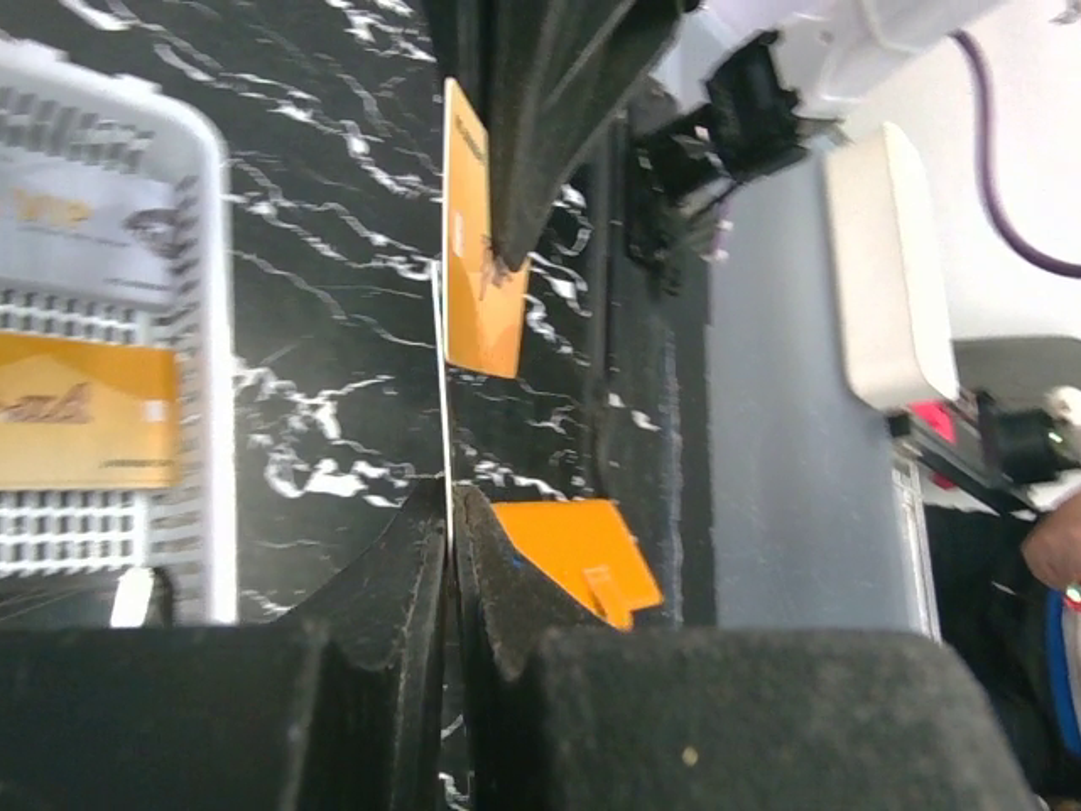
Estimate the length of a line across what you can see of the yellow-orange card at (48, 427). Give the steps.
Real span ≈ 5.8 cm
Edges: (48, 338), (48, 489)
Span in the image = 489 - 338 = 151 px
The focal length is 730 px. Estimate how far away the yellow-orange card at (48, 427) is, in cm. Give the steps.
Depth = focal length * real span / span in the image = 730 * 5.8 / 151 = 28.0 cm
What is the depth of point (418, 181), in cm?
44.1
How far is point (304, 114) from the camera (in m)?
0.396
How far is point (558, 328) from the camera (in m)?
0.497
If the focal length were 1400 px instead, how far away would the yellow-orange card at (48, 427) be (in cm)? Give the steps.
Depth = focal length * real span / span in the image = 1400 * 5.8 / 151 = 53.8 cm
